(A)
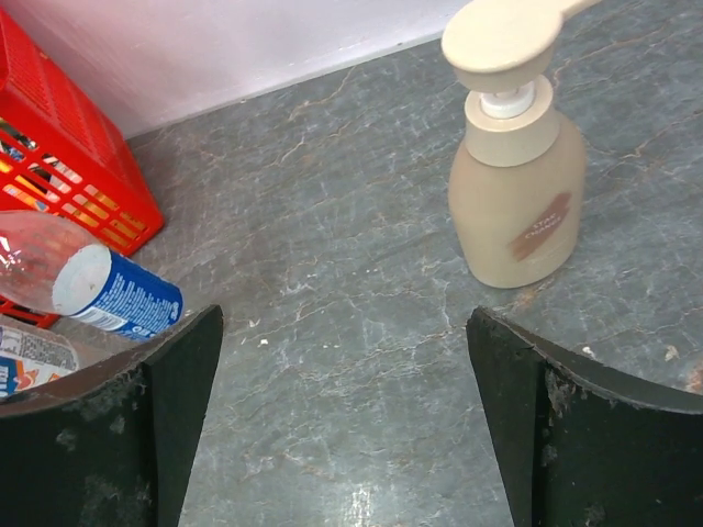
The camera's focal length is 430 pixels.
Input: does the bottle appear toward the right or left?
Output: left
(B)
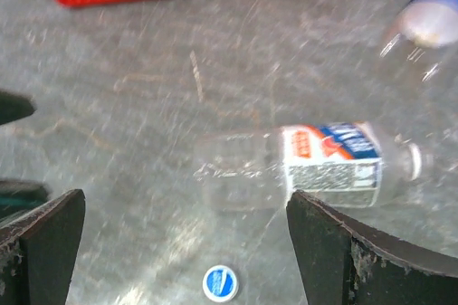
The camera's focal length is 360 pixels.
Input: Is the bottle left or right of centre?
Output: right
